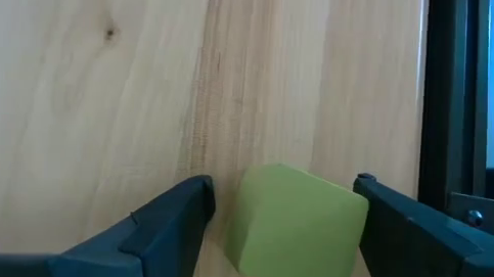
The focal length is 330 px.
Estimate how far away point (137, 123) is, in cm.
10.3
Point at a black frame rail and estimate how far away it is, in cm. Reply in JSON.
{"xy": [450, 72], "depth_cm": 13.6}
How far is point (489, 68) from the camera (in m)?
0.142
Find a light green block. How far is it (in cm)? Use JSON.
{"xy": [297, 233], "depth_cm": 8.3}
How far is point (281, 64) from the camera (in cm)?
11.9
